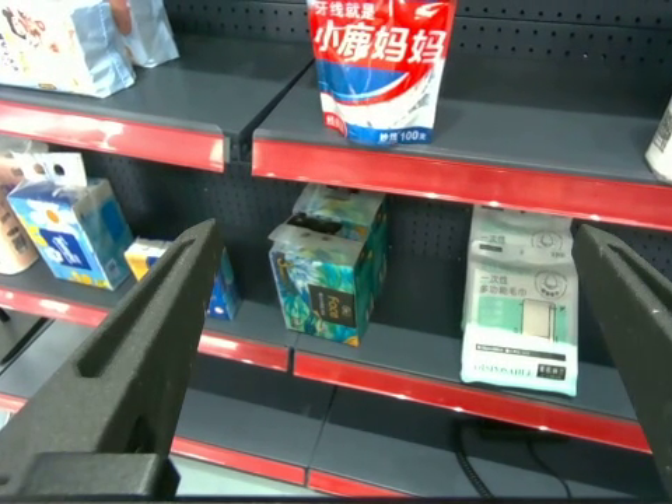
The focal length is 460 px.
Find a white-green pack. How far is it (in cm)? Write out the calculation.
Position in the image: (521, 300)
Edge pixels: (464, 297), (576, 305)
Size in the image = sqrt((576 - 464)^2 + (305 - 297)^2) = 112 px
Real size ≈ 16.8 cm
Depth = focal length * real size / size in the image = 460 * 16.8 / 112 = 69.0 cm
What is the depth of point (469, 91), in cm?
56.6
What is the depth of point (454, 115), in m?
0.52
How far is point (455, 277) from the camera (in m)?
0.84
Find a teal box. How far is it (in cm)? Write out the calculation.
Position in the image: (69, 216)
Edge pixels: (52, 182), (115, 286)
Size in the image = sqrt((115 - 52)^2 + (286 - 182)^2) = 122 px
Real size ≈ 19.0 cm
Depth = focal length * real size / size in the image = 460 * 19.0 / 122 = 71.6 cm
